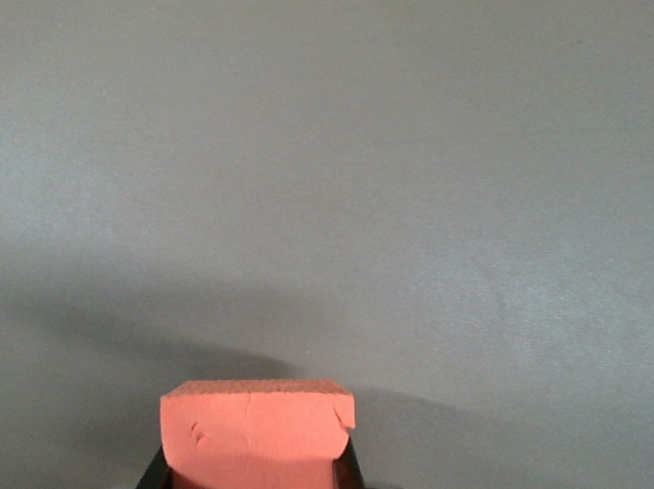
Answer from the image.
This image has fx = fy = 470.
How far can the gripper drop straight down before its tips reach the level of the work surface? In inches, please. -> 3.0 inches
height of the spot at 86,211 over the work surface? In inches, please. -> 0.0 inches
